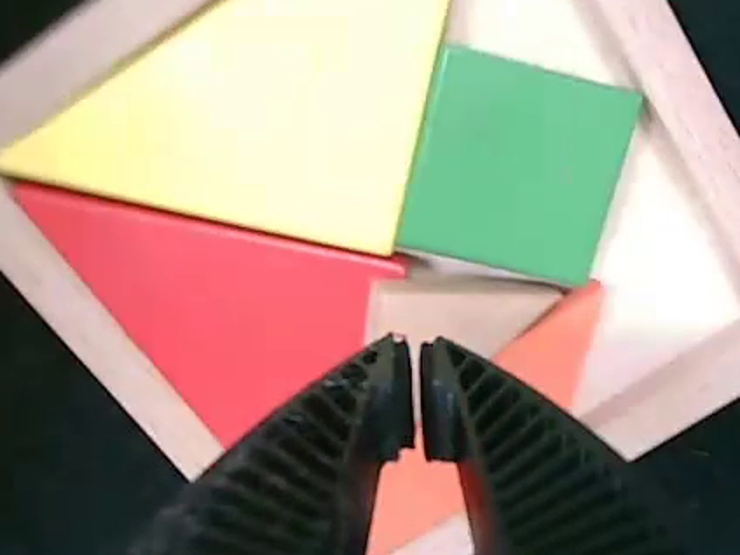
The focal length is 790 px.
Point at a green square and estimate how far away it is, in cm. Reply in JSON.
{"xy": [515, 163], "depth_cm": 14.1}
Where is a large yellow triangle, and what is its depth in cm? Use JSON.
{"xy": [281, 93], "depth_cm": 13.8}
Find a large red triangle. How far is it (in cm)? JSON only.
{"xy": [194, 309], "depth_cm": 14.5}
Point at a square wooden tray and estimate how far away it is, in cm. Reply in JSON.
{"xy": [714, 163], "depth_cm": 14.5}
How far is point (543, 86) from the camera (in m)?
0.137
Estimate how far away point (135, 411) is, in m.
0.152
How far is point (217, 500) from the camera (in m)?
0.093
